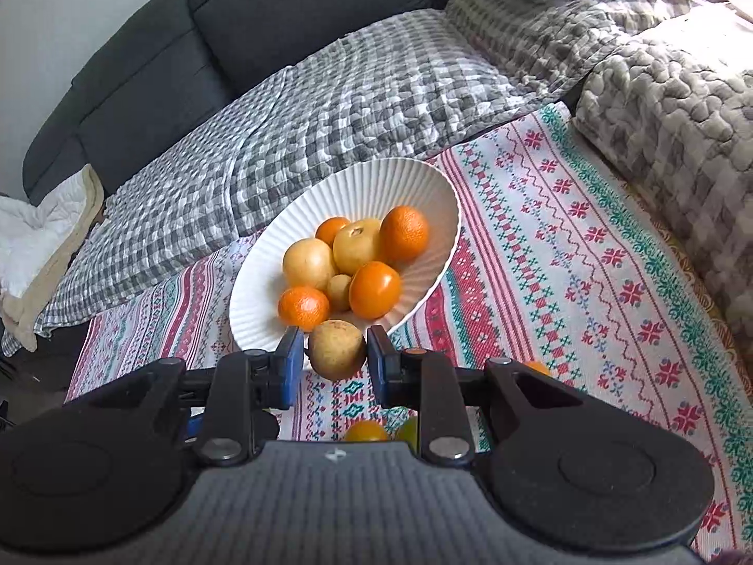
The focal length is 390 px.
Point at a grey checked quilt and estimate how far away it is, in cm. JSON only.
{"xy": [413, 83], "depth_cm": 39.9}
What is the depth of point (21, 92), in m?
1.138
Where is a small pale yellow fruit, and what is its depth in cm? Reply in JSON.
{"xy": [338, 285], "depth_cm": 29.1}
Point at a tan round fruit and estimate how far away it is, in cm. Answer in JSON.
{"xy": [306, 261], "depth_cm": 30.3}
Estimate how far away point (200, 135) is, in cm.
81.6
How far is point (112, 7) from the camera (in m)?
0.962
